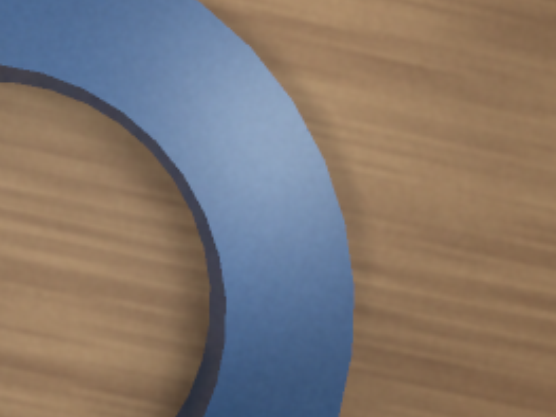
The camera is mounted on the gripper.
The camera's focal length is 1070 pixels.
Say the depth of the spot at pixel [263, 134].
Around 16.4 cm
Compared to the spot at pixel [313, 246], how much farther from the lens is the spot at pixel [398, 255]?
Around 2.7 cm
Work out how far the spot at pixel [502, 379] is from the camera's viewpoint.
Around 19.6 cm
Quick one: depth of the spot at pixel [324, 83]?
Around 19.0 cm
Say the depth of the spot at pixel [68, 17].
Around 16.0 cm
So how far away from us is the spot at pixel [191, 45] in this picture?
Around 16.3 cm
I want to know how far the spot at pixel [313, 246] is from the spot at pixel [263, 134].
Around 1.9 cm
